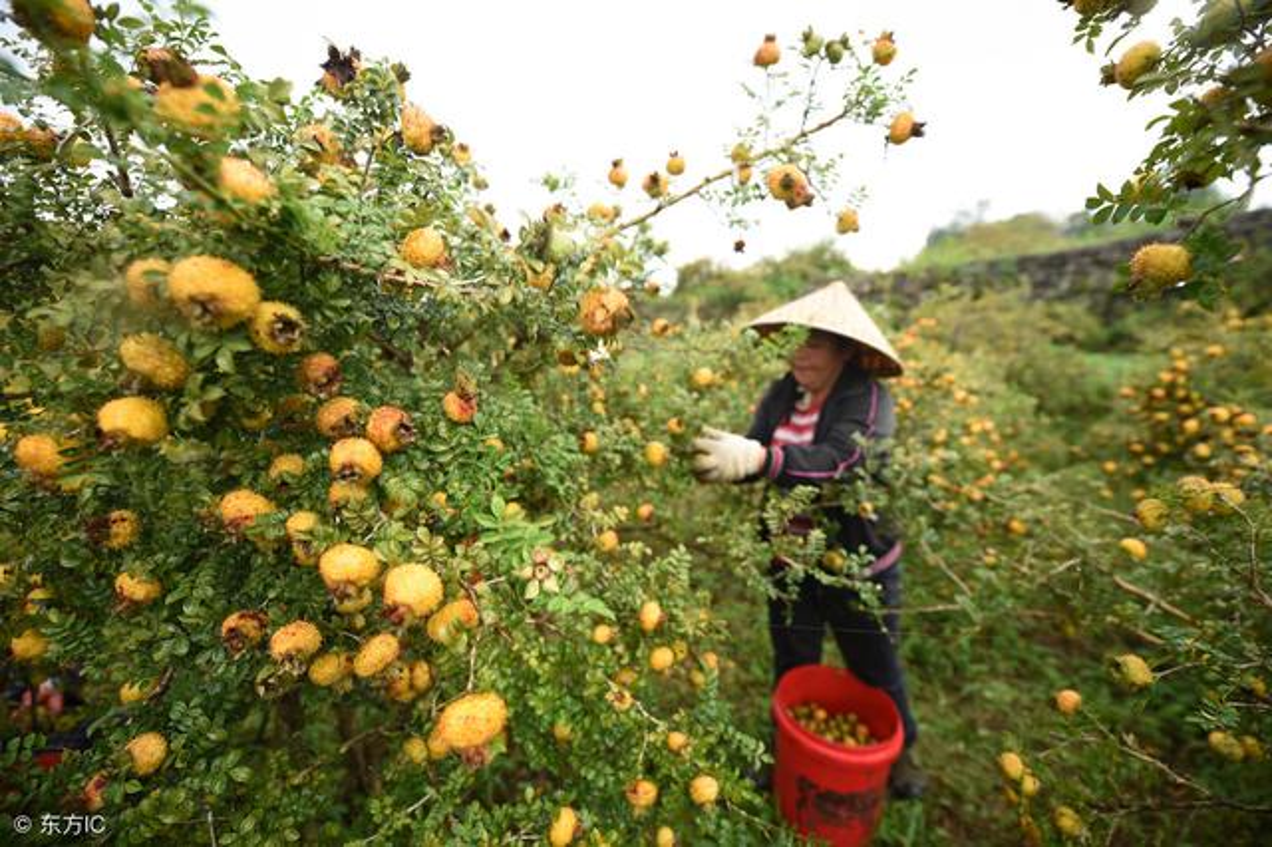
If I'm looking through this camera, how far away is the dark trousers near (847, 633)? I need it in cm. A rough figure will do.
177 cm
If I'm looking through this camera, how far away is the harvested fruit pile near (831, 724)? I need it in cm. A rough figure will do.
171 cm
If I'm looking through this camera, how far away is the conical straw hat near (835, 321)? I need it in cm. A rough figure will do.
169 cm
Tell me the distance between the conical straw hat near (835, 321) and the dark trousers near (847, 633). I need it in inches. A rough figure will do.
35 in
